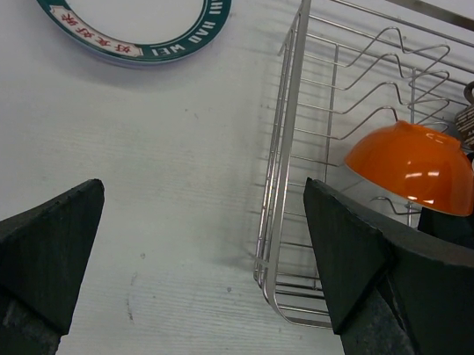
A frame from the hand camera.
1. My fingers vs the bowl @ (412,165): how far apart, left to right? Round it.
Estimate: 0.17 m right.
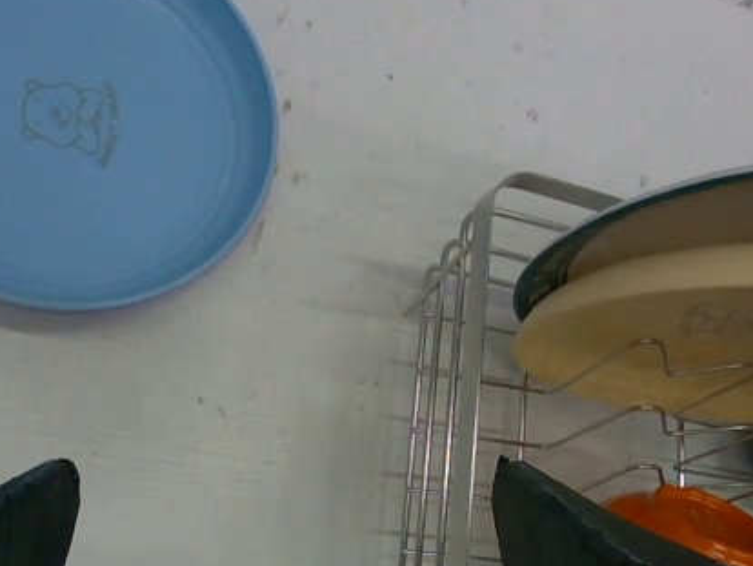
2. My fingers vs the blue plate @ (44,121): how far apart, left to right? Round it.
Estimate: 0.12 m left.
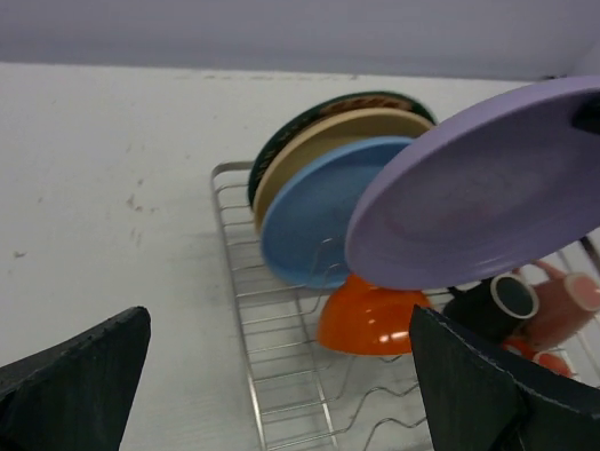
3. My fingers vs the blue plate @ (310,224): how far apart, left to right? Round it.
Estimate: 0.02 m right.
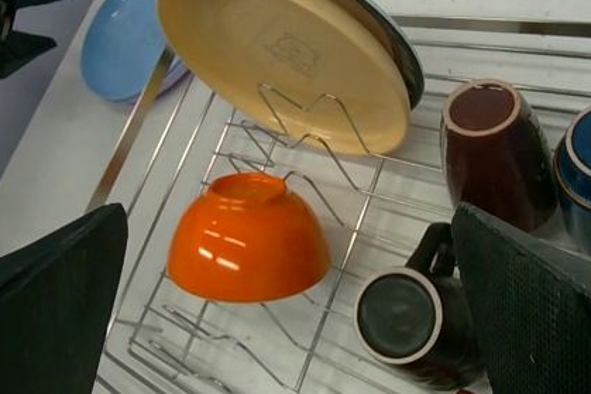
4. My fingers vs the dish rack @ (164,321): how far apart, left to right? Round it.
Estimate: 0.11 m left.
